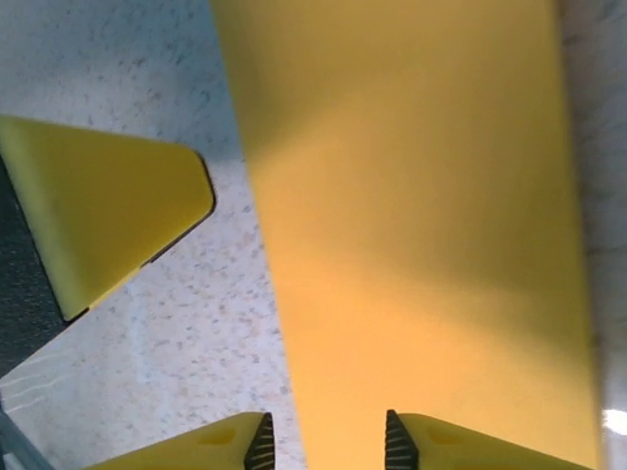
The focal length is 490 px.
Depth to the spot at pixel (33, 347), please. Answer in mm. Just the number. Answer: 81
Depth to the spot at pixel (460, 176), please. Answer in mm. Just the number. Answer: 115
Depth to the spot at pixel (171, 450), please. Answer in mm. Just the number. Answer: 72
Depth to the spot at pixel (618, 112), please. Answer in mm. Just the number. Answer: 91
